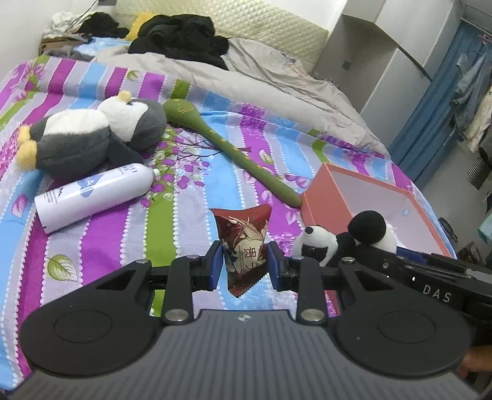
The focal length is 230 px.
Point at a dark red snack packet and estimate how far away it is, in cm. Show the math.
Position in the image: (241, 230)
Edges: (241, 210), (248, 289)
Apparent size = √((248 - 241)² + (289 - 210)²) = 79 px
Actual size ≈ 5.4 cm
Depth = focal length × actual size / apparent size = 230 × 5.4 / 79 = 15.7 cm
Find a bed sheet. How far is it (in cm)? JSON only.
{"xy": [171, 222], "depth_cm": 36.9}
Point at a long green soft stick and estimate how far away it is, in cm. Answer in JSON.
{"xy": [180, 111], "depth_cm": 57.0}
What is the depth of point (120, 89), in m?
0.550
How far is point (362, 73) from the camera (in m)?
1.823
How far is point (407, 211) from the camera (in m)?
0.548
